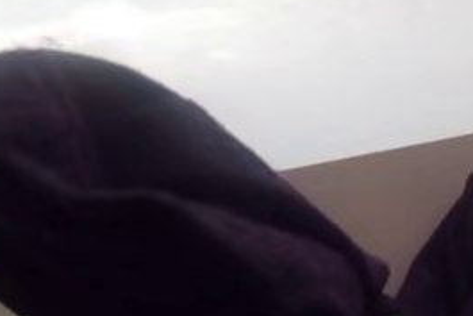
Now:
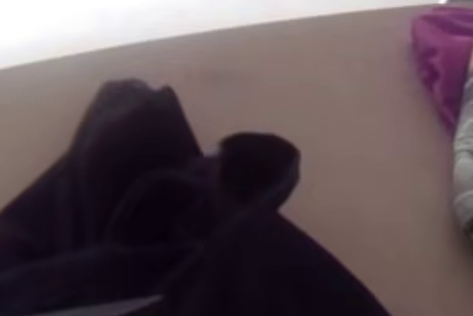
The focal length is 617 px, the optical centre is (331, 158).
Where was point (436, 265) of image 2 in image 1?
out of view
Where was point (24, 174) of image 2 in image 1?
[412, 232]
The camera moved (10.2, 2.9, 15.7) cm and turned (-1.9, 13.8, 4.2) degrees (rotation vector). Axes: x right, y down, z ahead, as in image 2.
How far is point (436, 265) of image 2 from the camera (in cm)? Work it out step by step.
Match in image 1: out of view, so can't triangulate
Depth ≈ 33.3 cm
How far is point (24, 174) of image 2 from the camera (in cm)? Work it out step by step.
Match in image 1: (412, 232)
Lens distortion: too large to triangulate
Depth ≈ 26.4 cm
